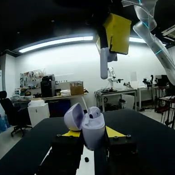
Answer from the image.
Input: What distance separates the surface at x=37, y=48 from the surface at x=118, y=21? (in centimeters) Round it.
Output: I'd say 354 centimetres.
Input: Please determine how far apart the surface at x=20, y=83 and the white earbud at x=103, y=66 are. (in centimeters) Round it.
Output: 401 centimetres or so.
Input: Out of the white earbud at x=103, y=66 and the surface at x=37, y=48, which one is the farther away?
Output: The surface at x=37, y=48 is the more distant one.
Input: Compute the depth of the surface at x=21, y=62 in camera coordinates. (in centimeters) Round it.
Output: Depth: 310 centimetres.
Input: Compute the depth of the surface at x=105, y=108 in camera coordinates. (in centimeters) Round it.
Output: Depth: 279 centimetres.
Input: closer to camera: the surface at x=118, y=46 or the surface at x=141, y=78?
Output: Looks like the surface at x=118, y=46.
Input: Estimate how far from the lens the surface at x=20, y=83 is. (in centimeters) Round it.
Output: It's about 307 centimetres away.
Input: How far from the camera would you say the surface at x=118, y=21 is? (in centimeters) Round it.
Output: 7 centimetres from the camera.
